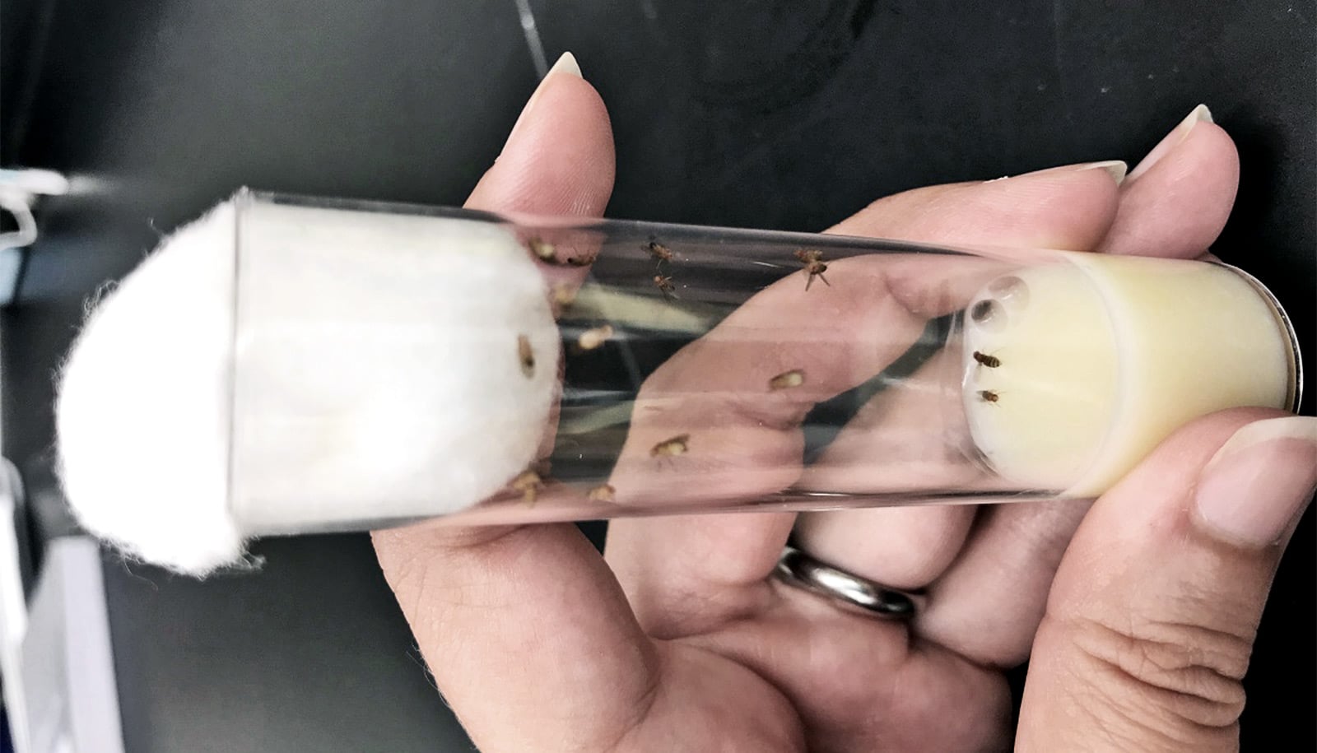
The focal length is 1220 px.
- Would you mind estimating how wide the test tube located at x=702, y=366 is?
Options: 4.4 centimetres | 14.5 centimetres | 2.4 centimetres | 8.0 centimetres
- 2.4 centimetres
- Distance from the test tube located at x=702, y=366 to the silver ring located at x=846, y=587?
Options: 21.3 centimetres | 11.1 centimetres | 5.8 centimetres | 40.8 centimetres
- 5.8 centimetres
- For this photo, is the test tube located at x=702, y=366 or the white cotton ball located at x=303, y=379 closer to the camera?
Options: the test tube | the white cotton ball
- the white cotton ball
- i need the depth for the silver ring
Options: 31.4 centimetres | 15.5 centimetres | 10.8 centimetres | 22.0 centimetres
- 15.5 centimetres
